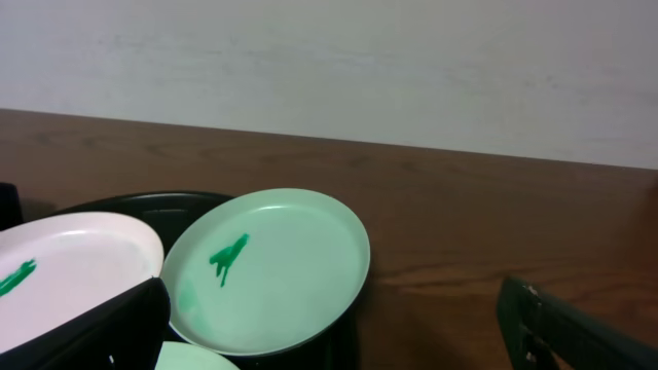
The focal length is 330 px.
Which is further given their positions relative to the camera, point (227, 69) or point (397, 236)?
point (227, 69)

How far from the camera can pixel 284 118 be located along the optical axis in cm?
59.4

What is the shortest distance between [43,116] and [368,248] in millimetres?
729

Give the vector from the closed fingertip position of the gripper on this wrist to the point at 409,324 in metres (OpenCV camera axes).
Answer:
(0.071, 0.085, 0.188)

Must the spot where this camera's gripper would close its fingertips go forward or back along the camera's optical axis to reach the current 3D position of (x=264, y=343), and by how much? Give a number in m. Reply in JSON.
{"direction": "forward", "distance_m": 0.155}

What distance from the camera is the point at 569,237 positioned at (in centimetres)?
39.2

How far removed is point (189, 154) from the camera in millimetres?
543

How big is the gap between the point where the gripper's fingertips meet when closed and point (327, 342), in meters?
0.192

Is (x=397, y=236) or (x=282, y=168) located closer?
(x=397, y=236)

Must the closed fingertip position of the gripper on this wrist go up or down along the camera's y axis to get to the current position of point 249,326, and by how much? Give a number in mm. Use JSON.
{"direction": "down", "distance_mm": 78}

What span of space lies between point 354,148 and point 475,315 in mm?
351

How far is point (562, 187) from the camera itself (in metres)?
0.493

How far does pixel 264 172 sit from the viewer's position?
500mm

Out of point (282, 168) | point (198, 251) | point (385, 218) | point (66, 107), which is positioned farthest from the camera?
point (66, 107)

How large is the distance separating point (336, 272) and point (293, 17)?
15.88 inches

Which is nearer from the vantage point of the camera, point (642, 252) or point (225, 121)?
point (642, 252)

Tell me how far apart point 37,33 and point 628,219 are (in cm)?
95.4

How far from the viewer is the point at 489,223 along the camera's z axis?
0.410m

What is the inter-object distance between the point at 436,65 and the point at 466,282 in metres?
0.344

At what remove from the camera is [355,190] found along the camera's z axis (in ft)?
1.527

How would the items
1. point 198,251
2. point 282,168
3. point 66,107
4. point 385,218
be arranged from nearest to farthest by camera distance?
point 198,251, point 385,218, point 282,168, point 66,107

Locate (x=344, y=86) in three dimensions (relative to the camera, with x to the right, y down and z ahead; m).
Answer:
(0.031, -0.161, 0.554)

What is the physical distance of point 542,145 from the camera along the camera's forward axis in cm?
55.9

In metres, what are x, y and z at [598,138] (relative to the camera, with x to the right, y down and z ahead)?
(0.447, -0.074, 0.541)

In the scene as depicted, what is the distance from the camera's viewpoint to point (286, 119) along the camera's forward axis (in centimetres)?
59.5

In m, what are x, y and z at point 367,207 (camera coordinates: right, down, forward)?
(0.054, 0.030, 0.431)

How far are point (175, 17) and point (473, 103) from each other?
501 mm
